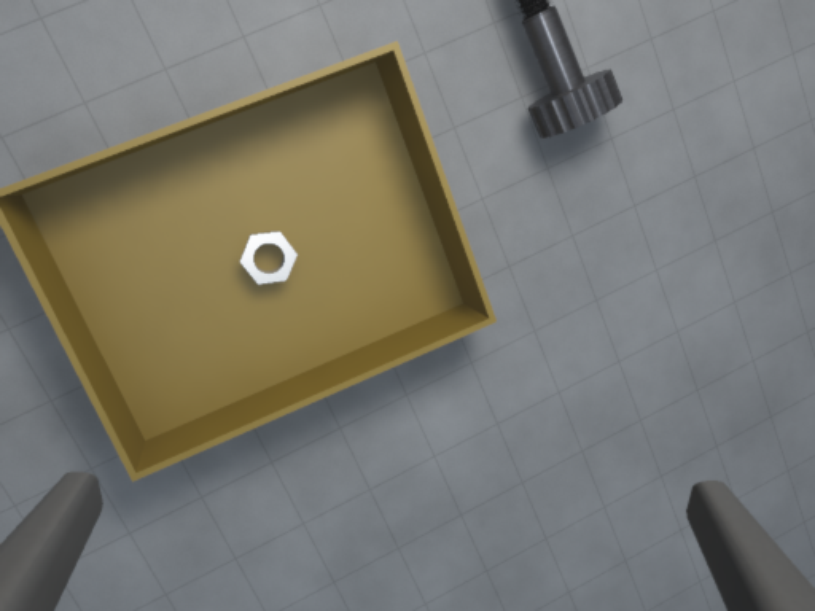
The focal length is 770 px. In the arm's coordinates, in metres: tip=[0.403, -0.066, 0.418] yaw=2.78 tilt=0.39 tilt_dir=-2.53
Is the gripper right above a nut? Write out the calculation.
Nut: at (268, 274)
Going straight down, the gripper lands at: (268, 250)
Error right in the picture: about 0.000 m
Error up in the picture: about -0.011 m
Picture right, in the arm's axes = (cos(yaw), sin(yaw)) = (cos(2.78), sin(2.78)) = (-0.935, 0.354)
Picture up, in the arm's axes = (-sin(yaw), cos(yaw)) = (-0.354, -0.935)
Move = error right * picture right + error up * picture up = 0.000 * (-0.935, 0.354) + (-0.011) * (-0.354, -0.935) = (0.004, 0.010) m
New position = tip + move = (0.403, -0.066) + (0.004, 0.010) = (0.407, -0.056) m
Length of the move = sqrt(0.004^2 + 0.010^2) = 0.011 m
Lined up (within 0.02 m)? 0.011 < 0.02, so yes
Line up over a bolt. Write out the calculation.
Bolt: at (564, 75)
Going straight down, the gripper lands at: (268, 250)
Error right in the picture: about 0.154 m
Error up in the picture: about 0.095 m
Picture right, in the arm's axes = (cos(yaw), sin(yaw)) = (cos(2.78), sin(2.78)) = (-0.935, 0.354)
Picture up, in the arm's axes = (-sin(yaw), cos(yaw)) = (-0.354, -0.935)
Move = error right * picture right + error up * picture up = 0.154 * (-0.935, 0.354) + 0.095 * (-0.354, -0.935) = (-0.178, -0.034) m
New position = tip + move = (0.403, -0.066) + (-0.178, -0.034) = (0.225, -0.100) m
Length of the move = sqrt((-0.178)^2 + (-0.034)^2) = 0.181 m
Lined up already (within 0.02 m)? 0.181 >= 0.02, so no
